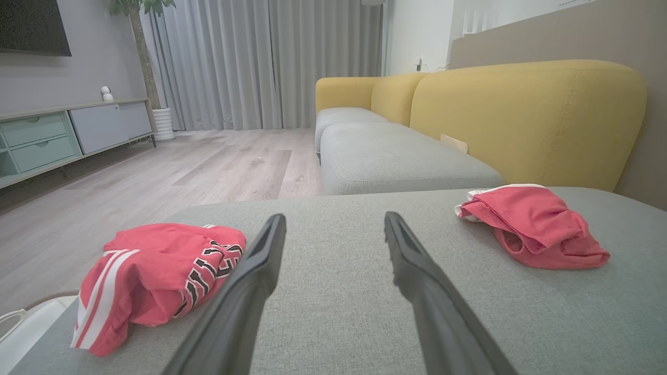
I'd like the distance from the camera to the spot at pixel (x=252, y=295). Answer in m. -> 0.07 m
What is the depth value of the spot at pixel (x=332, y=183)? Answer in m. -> 0.85 m
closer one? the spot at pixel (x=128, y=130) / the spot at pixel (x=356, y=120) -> the spot at pixel (x=356, y=120)
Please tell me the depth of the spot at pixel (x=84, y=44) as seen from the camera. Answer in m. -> 2.18 m
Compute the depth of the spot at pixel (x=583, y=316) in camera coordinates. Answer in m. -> 0.26 m
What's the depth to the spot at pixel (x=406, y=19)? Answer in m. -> 2.52 m
